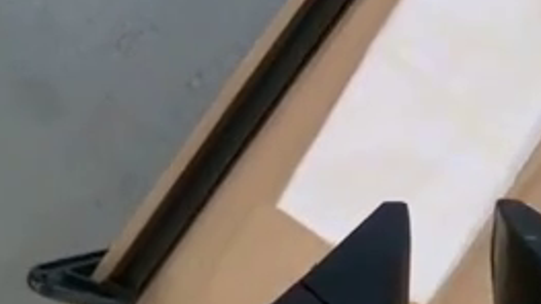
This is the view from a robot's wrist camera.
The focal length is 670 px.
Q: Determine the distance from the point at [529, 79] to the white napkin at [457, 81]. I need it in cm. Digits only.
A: 4.3
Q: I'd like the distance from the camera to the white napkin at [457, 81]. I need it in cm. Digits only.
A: 39.4
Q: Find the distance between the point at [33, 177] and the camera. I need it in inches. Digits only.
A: 59.5
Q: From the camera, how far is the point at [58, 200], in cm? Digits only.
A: 148.3
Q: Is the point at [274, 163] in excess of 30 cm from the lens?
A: Yep.
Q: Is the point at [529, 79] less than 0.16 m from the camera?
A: Nope.
